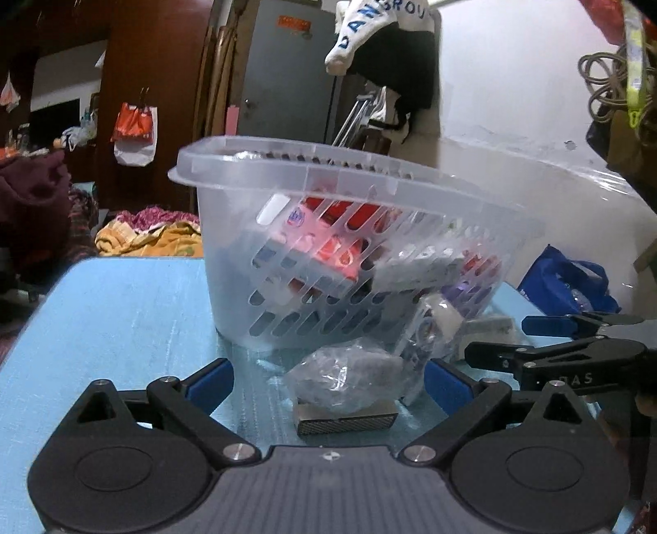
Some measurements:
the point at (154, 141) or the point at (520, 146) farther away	The point at (154, 141).
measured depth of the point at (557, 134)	592 millimetres.
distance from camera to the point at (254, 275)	176 millimetres.
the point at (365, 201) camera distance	153 millimetres.
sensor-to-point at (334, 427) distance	160 millimetres.
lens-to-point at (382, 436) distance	166 millimetres.
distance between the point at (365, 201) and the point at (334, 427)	124 millimetres.
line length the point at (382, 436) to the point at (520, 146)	957 millimetres.
